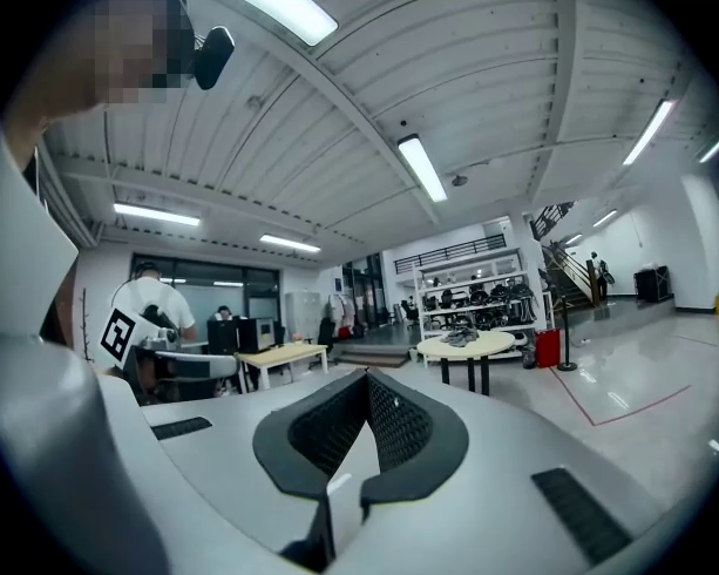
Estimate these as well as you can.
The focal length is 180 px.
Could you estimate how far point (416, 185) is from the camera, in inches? 79.5 in
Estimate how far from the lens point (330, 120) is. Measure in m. 1.243 m
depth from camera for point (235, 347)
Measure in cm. 215.7 cm
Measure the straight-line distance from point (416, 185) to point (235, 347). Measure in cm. 330.8 cm
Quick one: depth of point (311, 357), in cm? 423.5 cm
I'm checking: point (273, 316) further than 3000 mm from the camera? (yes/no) yes
